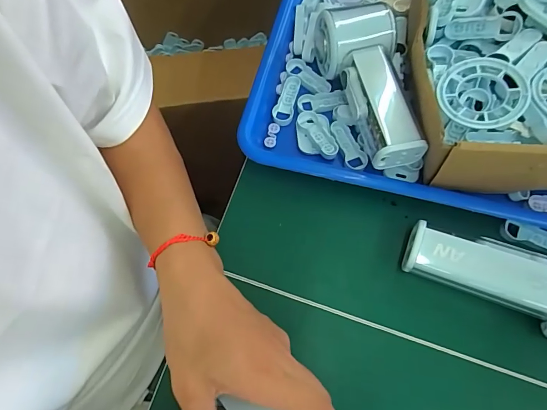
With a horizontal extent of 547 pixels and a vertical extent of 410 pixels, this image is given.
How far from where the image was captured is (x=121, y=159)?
271mm

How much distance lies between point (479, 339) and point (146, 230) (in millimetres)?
263

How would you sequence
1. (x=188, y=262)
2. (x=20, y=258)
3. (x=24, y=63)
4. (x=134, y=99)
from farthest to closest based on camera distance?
(x=134, y=99), (x=188, y=262), (x=20, y=258), (x=24, y=63)

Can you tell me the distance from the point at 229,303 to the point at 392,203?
6.67 inches

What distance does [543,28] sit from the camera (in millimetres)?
281

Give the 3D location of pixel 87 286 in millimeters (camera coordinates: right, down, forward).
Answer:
(-122, 53, 235)

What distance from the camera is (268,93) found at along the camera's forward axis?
345 mm

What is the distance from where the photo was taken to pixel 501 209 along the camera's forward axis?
292 mm

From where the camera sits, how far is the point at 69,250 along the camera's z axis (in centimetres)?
21.9

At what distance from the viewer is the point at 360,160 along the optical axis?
13.05 inches

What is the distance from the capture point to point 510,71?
0.269m

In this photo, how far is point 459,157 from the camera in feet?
0.851

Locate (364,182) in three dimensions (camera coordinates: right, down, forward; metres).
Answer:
(0.072, -0.018, 0.300)

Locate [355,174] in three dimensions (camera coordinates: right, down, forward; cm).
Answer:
(6.5, -2.4, 30.2)

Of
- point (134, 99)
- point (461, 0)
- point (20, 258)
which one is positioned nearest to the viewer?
point (20, 258)

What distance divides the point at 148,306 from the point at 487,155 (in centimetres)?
27.1

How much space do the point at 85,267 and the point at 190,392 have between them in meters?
0.103

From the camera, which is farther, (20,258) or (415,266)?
(415,266)

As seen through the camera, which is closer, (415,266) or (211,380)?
(211,380)

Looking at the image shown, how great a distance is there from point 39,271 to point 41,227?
0.025m

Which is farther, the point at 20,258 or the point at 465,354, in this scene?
the point at 465,354

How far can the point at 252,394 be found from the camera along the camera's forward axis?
206 mm

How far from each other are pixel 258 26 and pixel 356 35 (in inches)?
23.23
